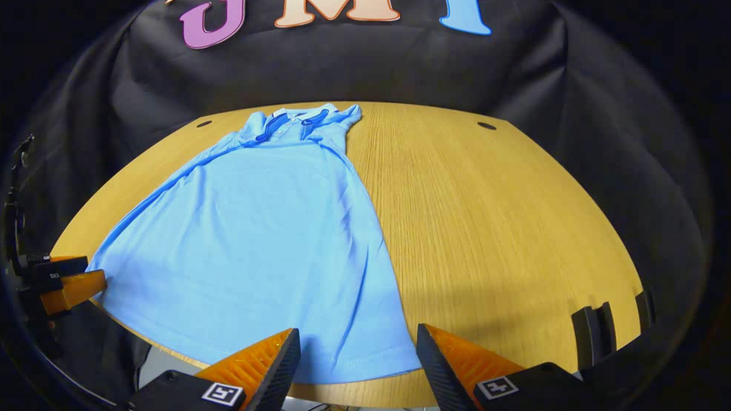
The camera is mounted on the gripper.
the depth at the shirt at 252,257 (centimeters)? Estimated at 20.2 cm.
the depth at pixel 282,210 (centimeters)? Estimated at 25.5 cm.
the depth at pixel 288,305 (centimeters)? Estimated at 16.6 cm.
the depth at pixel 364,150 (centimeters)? Estimated at 37.6 cm.
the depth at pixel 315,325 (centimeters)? Estimated at 15.4 cm.
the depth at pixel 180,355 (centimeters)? Estimated at 10.8 cm.
